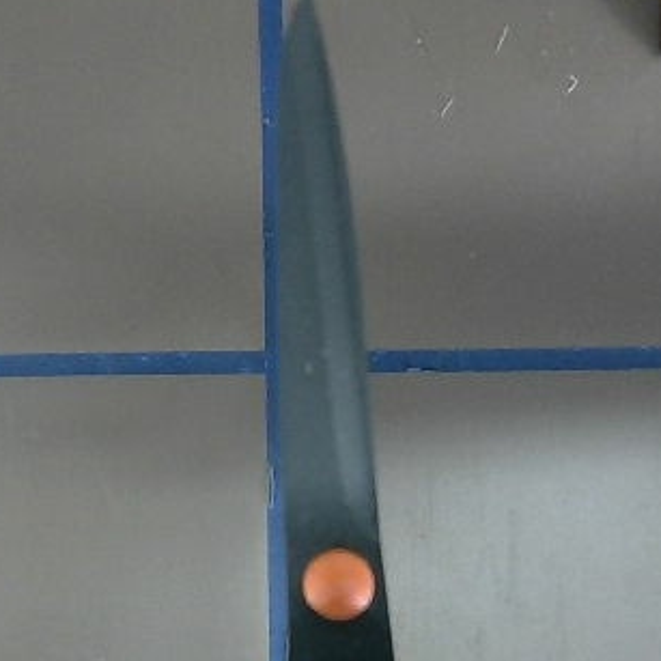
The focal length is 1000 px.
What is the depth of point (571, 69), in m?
0.421
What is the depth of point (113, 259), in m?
0.431
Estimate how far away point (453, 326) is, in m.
0.435
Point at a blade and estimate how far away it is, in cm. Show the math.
Pixel: (339, 659)
Opposite edges: (277, 370), (368, 362)
Apparent span = sqrt((368 - 277)^2 + (370 - 362)^2) = 91 px
Actual span ≈ 1.3 cm
Distance = focal length * actual span / apparent span = 1000 * 1.3 / 91 = 14.3 cm
